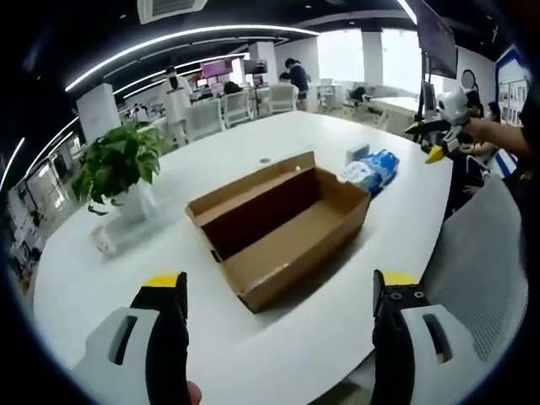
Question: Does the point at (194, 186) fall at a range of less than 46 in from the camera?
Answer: Yes

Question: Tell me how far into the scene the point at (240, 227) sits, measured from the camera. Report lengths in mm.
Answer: 342 mm

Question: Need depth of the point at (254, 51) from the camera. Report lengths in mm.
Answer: 4896 mm

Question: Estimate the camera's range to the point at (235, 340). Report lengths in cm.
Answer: 20.7 cm

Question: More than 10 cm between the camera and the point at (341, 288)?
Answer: Yes

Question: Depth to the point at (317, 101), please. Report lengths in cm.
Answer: 412.8 cm

